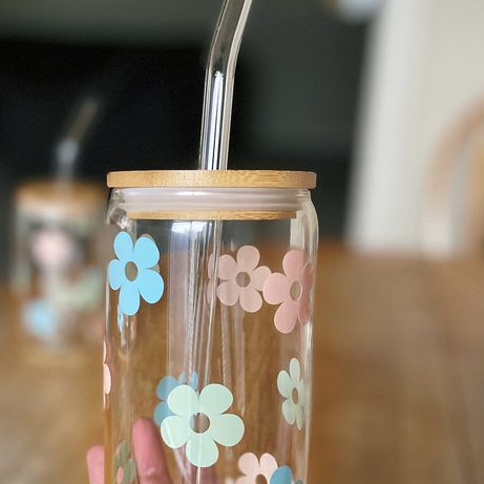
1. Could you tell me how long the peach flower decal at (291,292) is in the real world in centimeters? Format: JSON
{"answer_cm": 2.7}
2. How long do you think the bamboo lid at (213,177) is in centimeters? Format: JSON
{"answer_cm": 6.2}
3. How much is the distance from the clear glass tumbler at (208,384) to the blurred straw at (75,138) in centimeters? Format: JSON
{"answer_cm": 32.4}
